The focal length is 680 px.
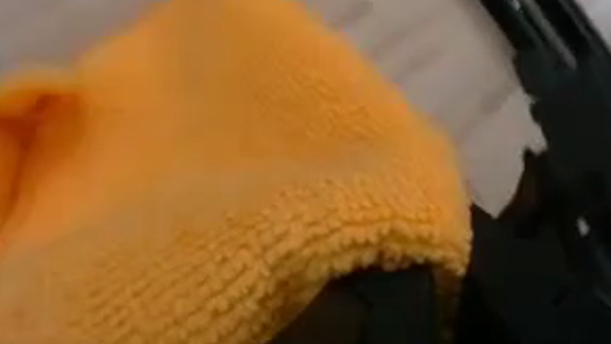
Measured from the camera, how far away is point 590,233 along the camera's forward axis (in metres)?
0.28

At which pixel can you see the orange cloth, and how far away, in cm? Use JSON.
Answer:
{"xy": [173, 228], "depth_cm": 9.1}

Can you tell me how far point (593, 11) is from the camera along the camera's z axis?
540mm

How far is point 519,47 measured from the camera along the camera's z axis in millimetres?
498

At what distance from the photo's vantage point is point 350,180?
86 mm

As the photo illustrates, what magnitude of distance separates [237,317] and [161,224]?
0.058 ft

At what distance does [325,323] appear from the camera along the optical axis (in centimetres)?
6.7

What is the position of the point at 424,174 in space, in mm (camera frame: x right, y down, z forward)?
(15, 0, 87)

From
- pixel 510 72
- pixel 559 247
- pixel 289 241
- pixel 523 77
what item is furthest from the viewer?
pixel 510 72

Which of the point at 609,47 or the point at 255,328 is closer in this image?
the point at 255,328

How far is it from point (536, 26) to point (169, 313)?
0.47 m

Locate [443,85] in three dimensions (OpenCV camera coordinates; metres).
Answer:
(0.095, -0.060, 0.460)

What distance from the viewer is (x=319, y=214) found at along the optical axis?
0.08m

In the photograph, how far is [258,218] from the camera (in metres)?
0.09

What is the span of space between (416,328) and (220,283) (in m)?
0.03

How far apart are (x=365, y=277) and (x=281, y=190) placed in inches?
0.66

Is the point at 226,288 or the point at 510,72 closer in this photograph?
the point at 226,288

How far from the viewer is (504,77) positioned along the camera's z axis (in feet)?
1.60
